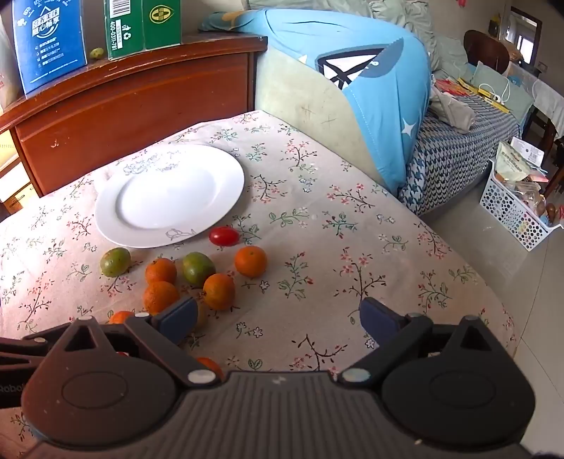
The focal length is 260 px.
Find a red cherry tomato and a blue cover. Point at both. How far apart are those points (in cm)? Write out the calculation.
Red cherry tomato: pixel (224, 236), depth ~ 26.1 cm
Blue cover: pixel (379, 64), depth ~ 25.0 cm
Gap in the image plane ~ 27.2 cm
Depth gap = 26.1 - 25.0 = 1.1 cm
Straight-line distance = sqrt(gap in the image plane**2 + depth gap**2) = sqrt(27.2**2 + 1.1**2) = 27.2 cm
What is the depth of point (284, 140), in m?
0.403
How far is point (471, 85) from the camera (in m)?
1.073
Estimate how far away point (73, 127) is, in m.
0.294
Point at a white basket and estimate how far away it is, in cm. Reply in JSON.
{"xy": [492, 201], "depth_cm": 83.7}
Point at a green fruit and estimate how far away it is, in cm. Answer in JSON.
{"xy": [116, 260], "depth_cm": 22.5}
